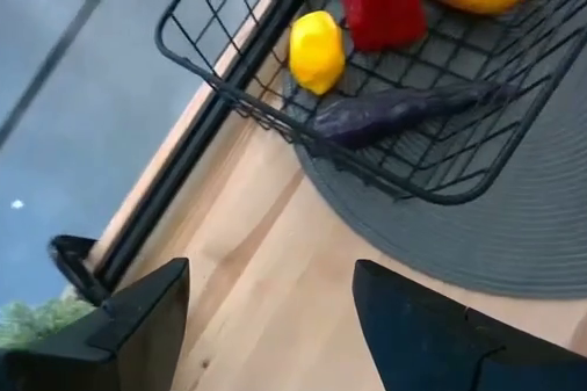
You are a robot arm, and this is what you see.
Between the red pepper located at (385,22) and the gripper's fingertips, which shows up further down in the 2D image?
The gripper's fingertips are further down in the 2D image.
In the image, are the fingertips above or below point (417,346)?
In the image, the fingertips are above point (417,346).
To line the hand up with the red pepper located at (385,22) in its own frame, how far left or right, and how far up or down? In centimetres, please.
You'd move 10.4 cm to the right and 9.7 cm up.
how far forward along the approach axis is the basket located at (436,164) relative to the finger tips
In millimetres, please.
Roughly 200 mm ahead of the tips.
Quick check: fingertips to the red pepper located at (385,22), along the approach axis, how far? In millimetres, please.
Looks like 242 mm.
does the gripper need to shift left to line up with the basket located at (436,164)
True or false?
false
